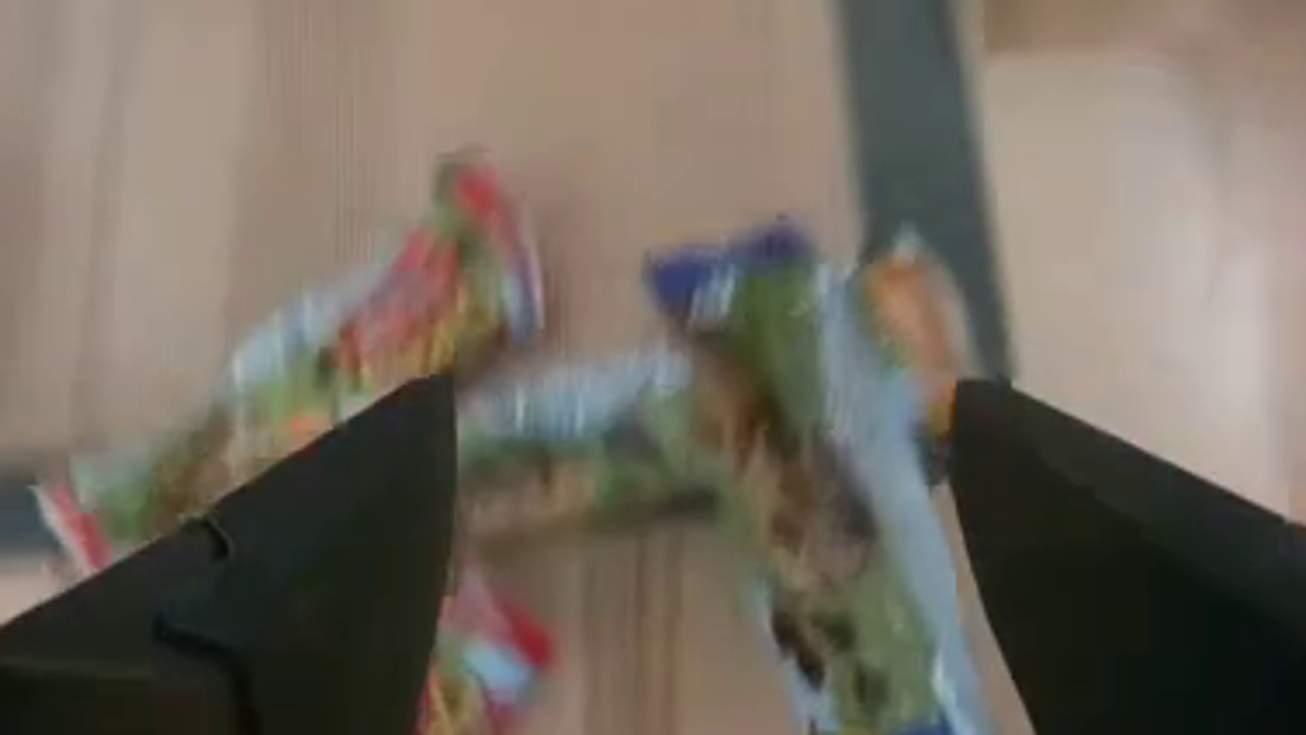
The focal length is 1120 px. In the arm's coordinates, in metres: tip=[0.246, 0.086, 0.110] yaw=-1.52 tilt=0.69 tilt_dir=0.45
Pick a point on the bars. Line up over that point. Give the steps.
Bars: pixel (826, 556)
Where the gripper would land: (821, 472)
Error right in the picture ≈ 0.000 m
Error up in the picture ≈ -0.015 m
Picture right, in the arm's axes = (cos(yaw), sin(yaw)) = (cos(-1.52), sin(-1.52)) = (0.051, -0.999)
Picture up, in the arm's axes = (-sin(yaw), cos(yaw)) = (0.999, 0.051)
Move = error right × picture right + error up × picture up = 0.000 × (0.051, -0.999) + (-0.015) × (0.999, 0.051) = (-0.015, -0.001) m
Target = tip + move = (0.246, 0.086) + (-0.015, -0.001) = (0.231, 0.085) m
Distance to move = √((-0.015)² + (-0.001)²) = 0.015 m
Lined up before moving (within 0.02 m)? 0.015 < 0.02, so yes
